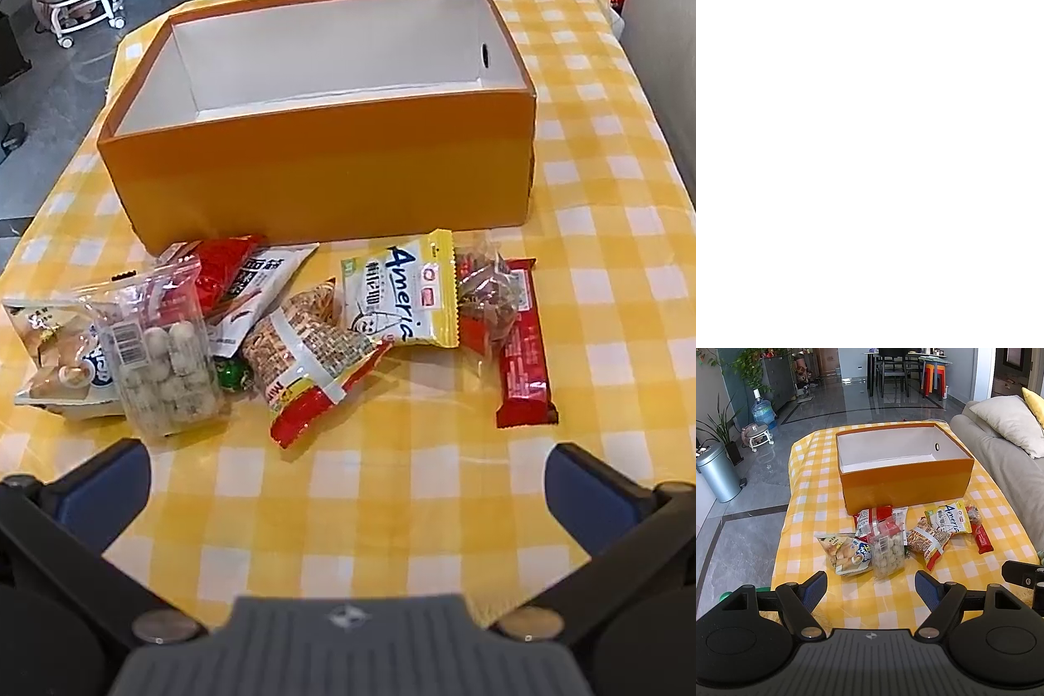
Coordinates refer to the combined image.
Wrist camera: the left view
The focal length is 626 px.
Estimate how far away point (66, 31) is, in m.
1.816
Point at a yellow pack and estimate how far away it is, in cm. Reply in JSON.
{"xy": [408, 293], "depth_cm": 36.3}
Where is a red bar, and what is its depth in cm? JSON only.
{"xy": [524, 359], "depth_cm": 36.0}
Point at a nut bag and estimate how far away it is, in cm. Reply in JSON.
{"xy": [314, 351], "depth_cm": 34.5}
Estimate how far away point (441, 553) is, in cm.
30.6
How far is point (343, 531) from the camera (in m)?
0.322
